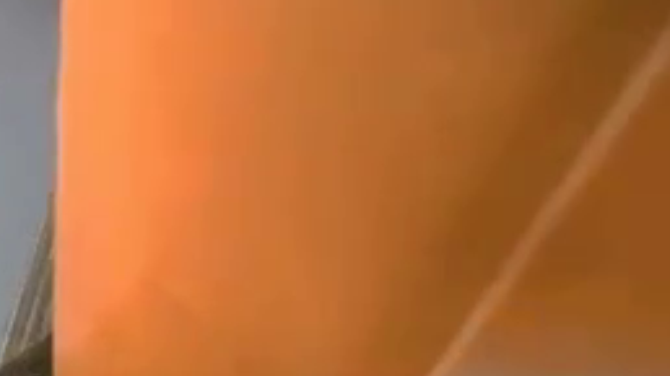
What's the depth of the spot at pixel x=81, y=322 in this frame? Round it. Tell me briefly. In camera coordinates, the spot at pixel x=81, y=322 has a depth of 6 centimeters.
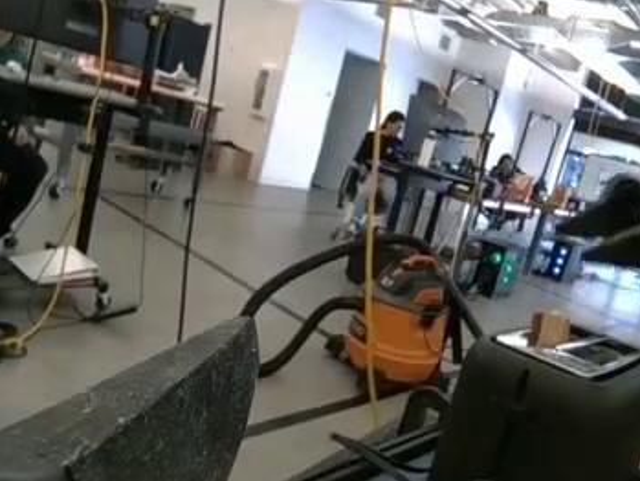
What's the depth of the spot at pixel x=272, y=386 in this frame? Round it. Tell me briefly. In camera coordinates, the spot at pixel x=272, y=386 has a depth of 252 centimeters.
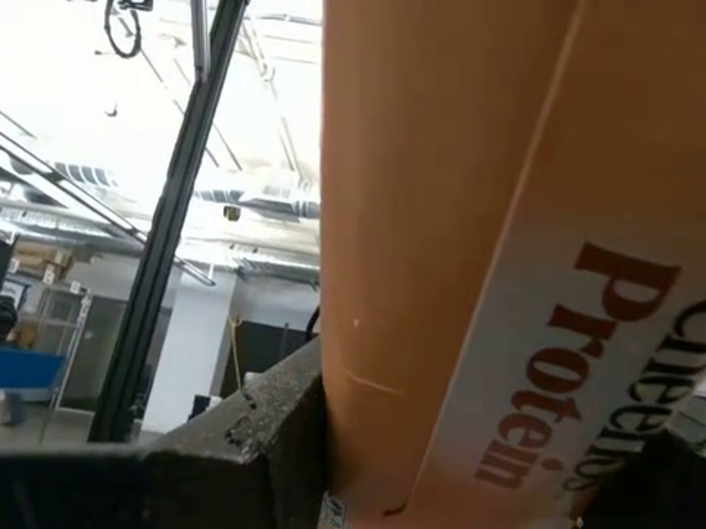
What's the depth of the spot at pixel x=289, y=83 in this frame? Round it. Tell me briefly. In camera coordinates, the spot at pixel x=289, y=83 has a depth of 324 centimeters.
